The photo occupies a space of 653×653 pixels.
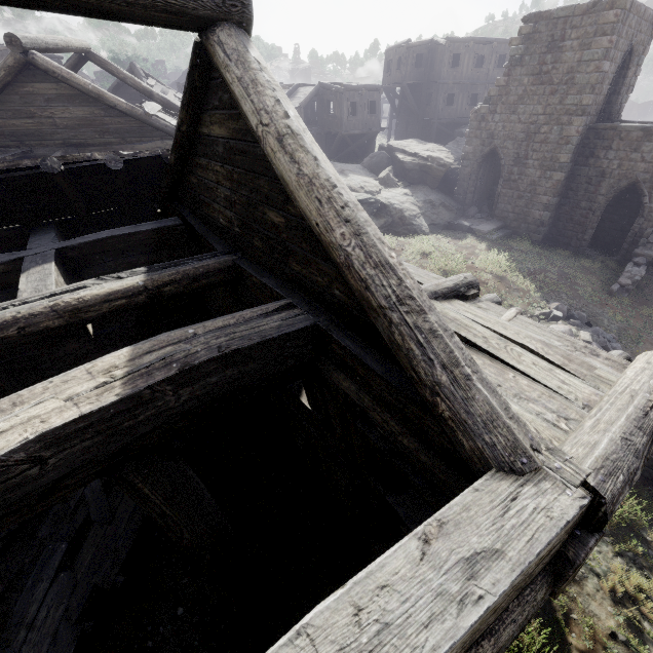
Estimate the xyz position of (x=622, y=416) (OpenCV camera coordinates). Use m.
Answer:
(2.10, 0.63, 2.33)

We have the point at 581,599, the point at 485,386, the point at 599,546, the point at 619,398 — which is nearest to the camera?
the point at 485,386

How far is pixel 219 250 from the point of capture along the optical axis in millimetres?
5043

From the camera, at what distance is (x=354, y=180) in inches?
801

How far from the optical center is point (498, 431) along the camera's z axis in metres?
1.94

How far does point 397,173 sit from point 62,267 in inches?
926

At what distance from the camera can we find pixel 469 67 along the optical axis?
2810 cm

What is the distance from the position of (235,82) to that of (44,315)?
10.7 feet

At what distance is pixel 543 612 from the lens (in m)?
5.67

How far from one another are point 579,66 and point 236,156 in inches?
782

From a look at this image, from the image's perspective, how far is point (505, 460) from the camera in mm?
1890

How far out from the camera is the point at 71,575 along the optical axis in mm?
5771

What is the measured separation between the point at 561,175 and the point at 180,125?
19729 mm

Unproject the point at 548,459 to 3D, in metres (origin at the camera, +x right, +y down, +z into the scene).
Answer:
(1.29, 0.77, 1.91)

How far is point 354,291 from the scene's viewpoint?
247 centimetres

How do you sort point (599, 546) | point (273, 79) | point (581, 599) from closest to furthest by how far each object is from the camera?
1. point (273, 79)
2. point (581, 599)
3. point (599, 546)

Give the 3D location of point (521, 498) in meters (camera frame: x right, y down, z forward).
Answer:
(1.04, 0.91, 1.75)

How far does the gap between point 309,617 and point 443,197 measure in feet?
77.8

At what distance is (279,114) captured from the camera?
3.00 metres

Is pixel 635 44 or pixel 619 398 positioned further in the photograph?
pixel 635 44

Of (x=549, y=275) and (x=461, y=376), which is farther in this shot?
(x=549, y=275)

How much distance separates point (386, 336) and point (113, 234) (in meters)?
5.38

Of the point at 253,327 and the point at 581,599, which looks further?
the point at 581,599
